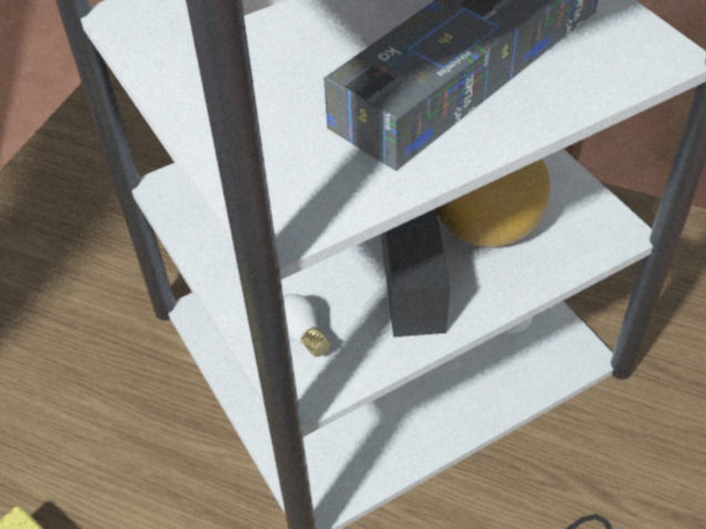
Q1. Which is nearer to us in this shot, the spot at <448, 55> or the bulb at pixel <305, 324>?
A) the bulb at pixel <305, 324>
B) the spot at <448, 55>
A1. B

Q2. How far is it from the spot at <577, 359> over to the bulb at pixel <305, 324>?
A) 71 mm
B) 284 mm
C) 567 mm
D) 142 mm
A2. B

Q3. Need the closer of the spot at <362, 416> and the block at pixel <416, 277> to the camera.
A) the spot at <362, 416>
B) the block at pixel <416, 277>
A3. B

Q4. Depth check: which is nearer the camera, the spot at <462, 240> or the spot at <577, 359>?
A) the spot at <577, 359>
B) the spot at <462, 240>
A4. B

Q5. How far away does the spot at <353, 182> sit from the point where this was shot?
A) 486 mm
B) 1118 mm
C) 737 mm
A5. A

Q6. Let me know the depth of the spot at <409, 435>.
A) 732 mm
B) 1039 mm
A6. A

